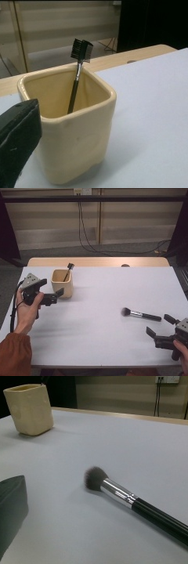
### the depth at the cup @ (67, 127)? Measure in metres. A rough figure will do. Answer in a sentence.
From the viewpoint of this photo, the cup @ (67, 127) is 0.14 meters away.

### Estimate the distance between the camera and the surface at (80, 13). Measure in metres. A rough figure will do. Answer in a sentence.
From where the picture was taken, the surface at (80, 13) is about 1.51 meters away.

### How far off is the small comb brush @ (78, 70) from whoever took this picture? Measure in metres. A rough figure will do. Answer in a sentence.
Relative to the camera, the small comb brush @ (78, 70) sits at a depth of 0.20 meters.

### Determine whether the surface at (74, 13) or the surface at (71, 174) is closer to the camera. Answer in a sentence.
Of the surface at (74, 13) and the surface at (71, 174), the one in front from the camera's view is the surface at (71, 174).

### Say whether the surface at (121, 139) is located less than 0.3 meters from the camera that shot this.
Yes.

